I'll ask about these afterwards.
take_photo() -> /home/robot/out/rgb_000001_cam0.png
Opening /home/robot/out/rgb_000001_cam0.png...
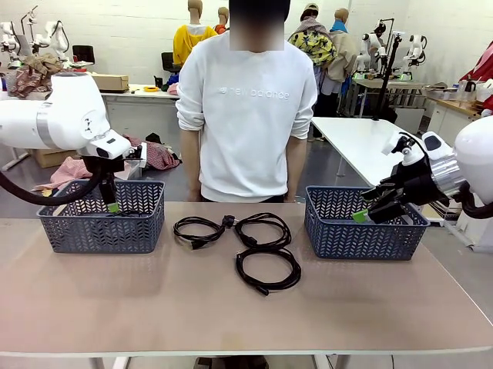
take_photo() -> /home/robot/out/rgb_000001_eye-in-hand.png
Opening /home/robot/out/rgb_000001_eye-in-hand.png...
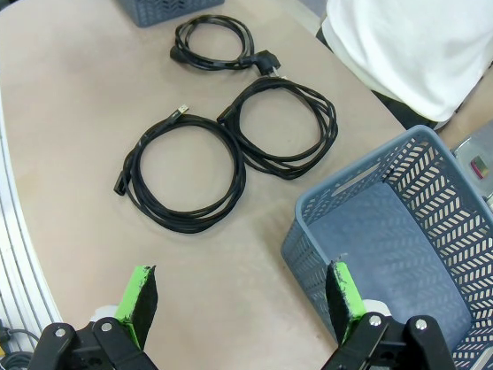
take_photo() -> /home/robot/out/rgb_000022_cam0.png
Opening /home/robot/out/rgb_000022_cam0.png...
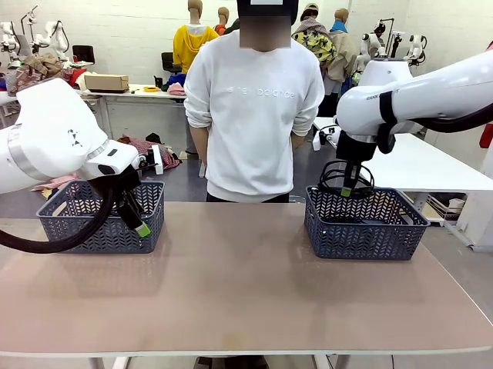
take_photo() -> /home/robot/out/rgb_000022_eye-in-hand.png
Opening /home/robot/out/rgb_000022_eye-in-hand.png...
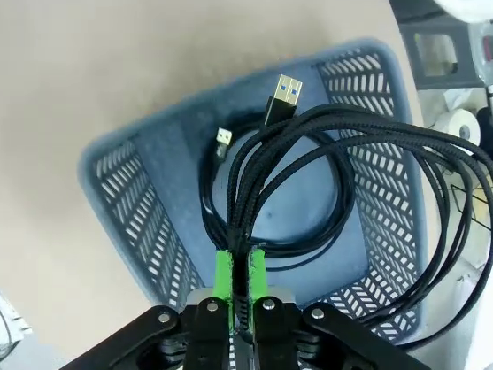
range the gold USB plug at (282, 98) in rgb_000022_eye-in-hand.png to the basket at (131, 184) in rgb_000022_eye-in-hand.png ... 16.4 cm.
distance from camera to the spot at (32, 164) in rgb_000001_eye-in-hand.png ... 41.1 cm.
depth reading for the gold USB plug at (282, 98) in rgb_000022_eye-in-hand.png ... 14.5 cm.
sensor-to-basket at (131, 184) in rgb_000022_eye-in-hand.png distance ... 25.7 cm.
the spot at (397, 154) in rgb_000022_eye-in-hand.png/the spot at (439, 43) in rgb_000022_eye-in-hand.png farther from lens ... The spot at (439, 43) in rgb_000022_eye-in-hand.png.
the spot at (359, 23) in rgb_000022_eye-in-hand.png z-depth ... 29.8 cm.
